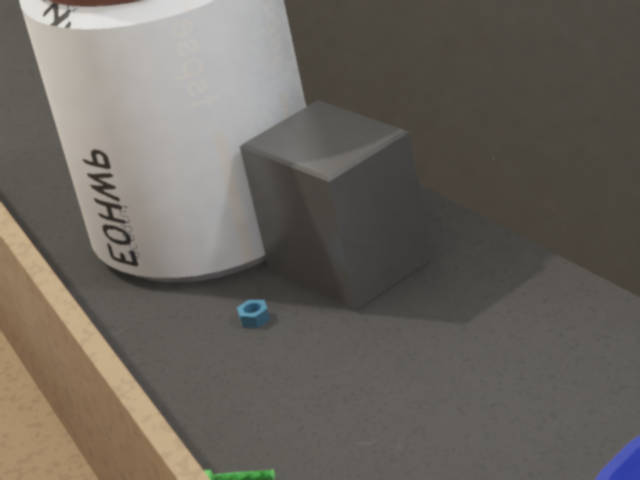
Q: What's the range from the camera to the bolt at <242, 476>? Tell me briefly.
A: 52.5 cm or so.
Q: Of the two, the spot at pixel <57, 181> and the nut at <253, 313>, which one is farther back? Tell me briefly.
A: The spot at pixel <57, 181> sits farther back.
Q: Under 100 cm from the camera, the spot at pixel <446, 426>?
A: Yes
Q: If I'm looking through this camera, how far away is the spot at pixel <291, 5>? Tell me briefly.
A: About 105.0 cm from the camera.
